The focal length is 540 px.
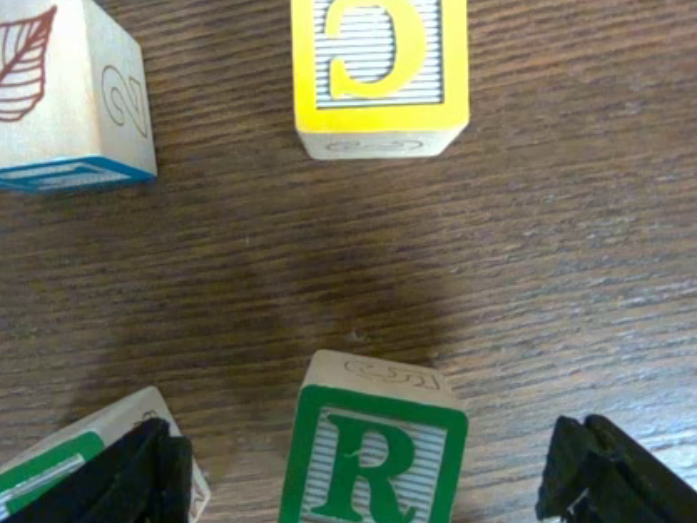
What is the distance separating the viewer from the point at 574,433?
0.283 feet

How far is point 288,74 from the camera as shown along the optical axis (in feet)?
0.42

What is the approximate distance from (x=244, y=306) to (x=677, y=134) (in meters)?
0.11

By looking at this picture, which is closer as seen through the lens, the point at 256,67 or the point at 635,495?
the point at 635,495

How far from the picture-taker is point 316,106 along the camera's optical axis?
0.323ft

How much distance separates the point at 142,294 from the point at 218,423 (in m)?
0.04

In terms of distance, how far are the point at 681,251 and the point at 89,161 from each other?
0.434 ft

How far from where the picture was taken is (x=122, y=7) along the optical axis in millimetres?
130

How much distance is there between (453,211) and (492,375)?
0.04 metres

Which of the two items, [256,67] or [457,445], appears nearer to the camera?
[457,445]

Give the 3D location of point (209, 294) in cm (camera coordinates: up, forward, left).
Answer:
(-0.8, 13.1, 3.4)

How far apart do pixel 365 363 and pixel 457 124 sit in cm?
5.6

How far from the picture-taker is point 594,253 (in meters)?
0.13

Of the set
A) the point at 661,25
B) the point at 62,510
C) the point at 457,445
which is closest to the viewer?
the point at 62,510

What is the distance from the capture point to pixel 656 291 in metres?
0.13

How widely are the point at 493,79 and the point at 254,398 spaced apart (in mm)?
96

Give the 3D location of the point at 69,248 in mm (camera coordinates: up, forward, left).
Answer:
(3, 131, 68)

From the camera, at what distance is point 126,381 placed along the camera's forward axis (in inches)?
5.17

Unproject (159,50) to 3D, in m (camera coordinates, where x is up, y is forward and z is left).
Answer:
(0.051, 0.130, 0.046)

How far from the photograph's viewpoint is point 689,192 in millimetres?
129

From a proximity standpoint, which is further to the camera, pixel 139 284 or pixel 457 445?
pixel 139 284

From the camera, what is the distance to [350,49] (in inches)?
3.85

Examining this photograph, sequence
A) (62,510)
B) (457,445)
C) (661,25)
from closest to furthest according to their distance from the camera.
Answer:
(62,510) → (457,445) → (661,25)
